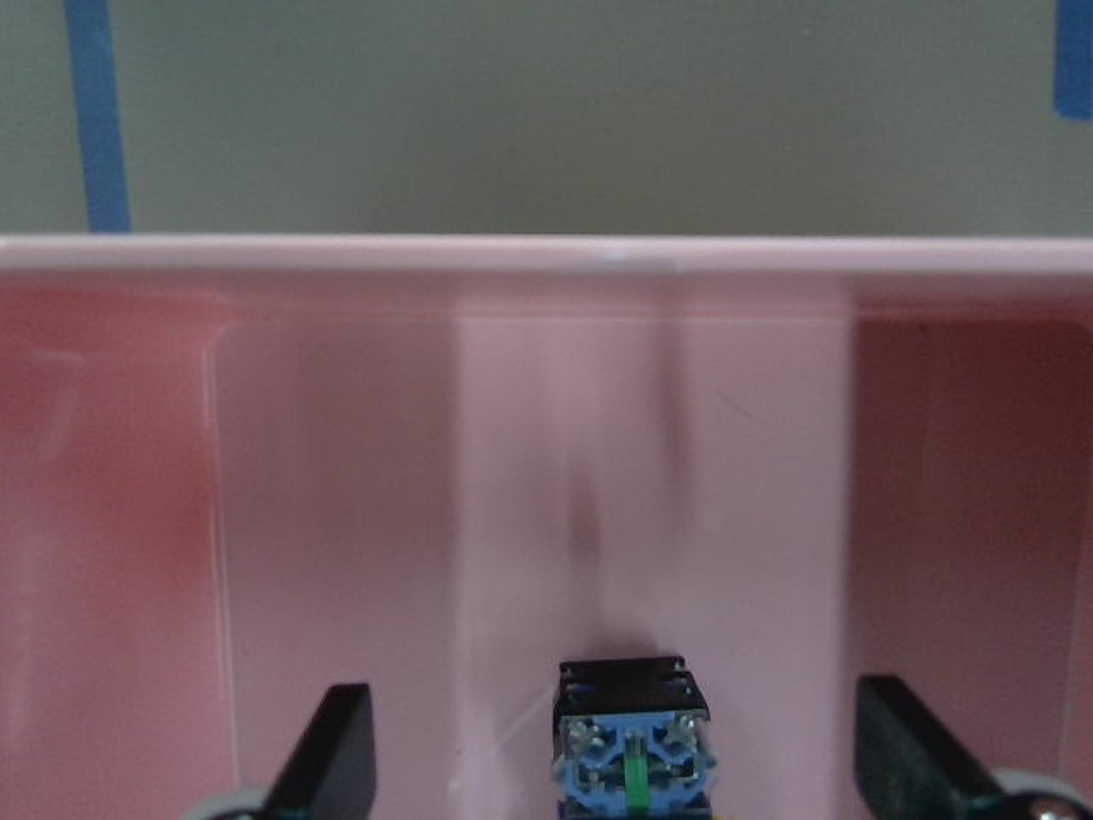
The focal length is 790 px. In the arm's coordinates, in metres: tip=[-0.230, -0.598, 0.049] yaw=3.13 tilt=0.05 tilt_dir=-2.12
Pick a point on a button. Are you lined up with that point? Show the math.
Button: pixel (631, 752)
Going straight down, the gripper lands at: (594, 632)
Error right in the picture ≈ 0.005 m
Error up in the picture ≈ -0.018 m
Picture right, in the arm's axes = (cos(yaw), sin(yaw)) = (cos(3.13), sin(3.13)) = (-1.000, 0.012)
Picture up, in the arm's axes = (-sin(yaw), cos(yaw)) = (-0.012, -1.000)
Move = error right × picture right + error up × picture up = 0.005 × (-1.000, 0.012) + (-0.018) × (-0.012, -1.000) = (-0.005, 0.018) m
New position = tip + move = (-0.230, -0.598) + (-0.005, 0.018) = (-0.235, -0.580) m
Length of the move = √((-0.005)² + 0.018²) = 0.019 m
Lined up (within 0.02 m)? 0.019 < 0.02, so yes
